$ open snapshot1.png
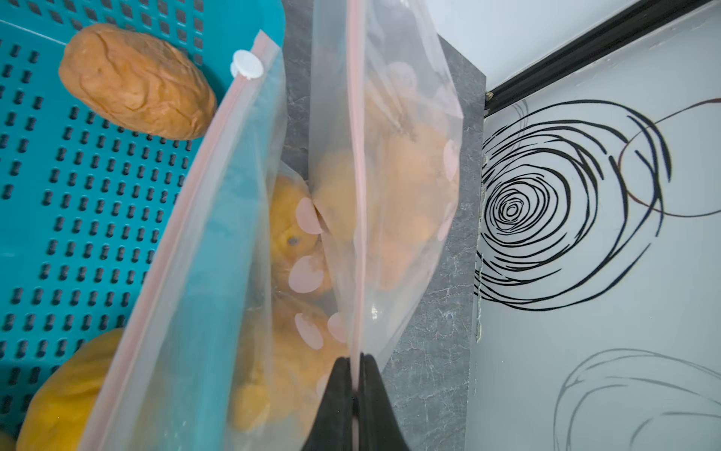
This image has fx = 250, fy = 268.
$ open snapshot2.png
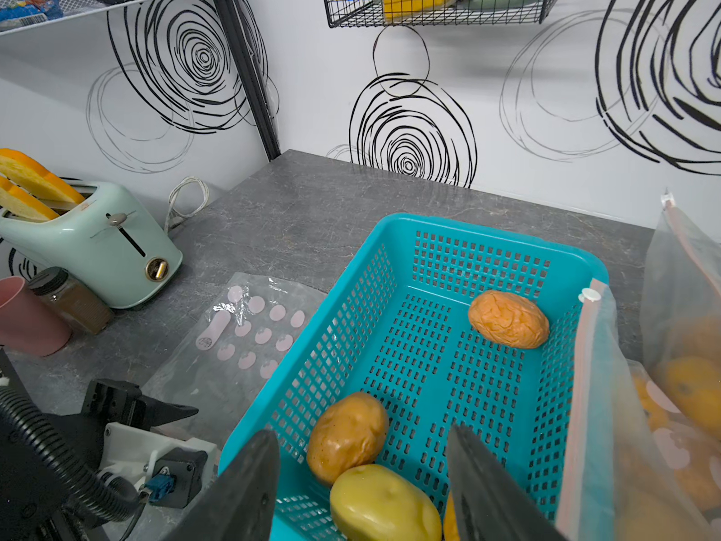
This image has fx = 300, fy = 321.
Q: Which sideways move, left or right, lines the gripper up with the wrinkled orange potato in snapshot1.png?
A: left
